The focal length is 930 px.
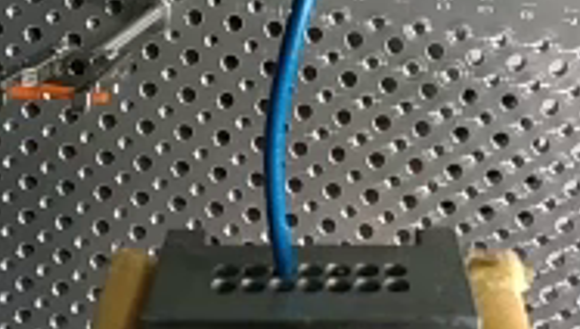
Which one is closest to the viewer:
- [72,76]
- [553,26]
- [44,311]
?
[72,76]

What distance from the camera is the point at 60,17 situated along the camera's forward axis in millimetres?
465

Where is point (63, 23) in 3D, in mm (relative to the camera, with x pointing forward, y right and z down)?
(466, -113, -70)

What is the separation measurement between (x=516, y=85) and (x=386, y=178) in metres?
0.080

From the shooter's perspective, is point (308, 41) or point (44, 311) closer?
point (308, 41)

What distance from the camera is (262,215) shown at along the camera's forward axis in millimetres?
488

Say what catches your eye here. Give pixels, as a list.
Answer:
- grey perforated connector (308,302)

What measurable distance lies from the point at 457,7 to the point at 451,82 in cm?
3.7

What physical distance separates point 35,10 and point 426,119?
202 mm

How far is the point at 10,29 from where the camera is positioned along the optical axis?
0.469 meters

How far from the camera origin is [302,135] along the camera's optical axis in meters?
0.474

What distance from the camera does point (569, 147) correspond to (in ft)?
1.523

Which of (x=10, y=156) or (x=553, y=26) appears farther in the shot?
(x=10, y=156)

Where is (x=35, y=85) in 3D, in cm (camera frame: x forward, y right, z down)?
(31.3, -8.5, -2.6)

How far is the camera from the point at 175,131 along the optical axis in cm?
48.0

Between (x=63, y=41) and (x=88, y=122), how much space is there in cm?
4.3

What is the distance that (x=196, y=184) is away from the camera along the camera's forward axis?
0.489m

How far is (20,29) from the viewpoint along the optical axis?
0.469 metres
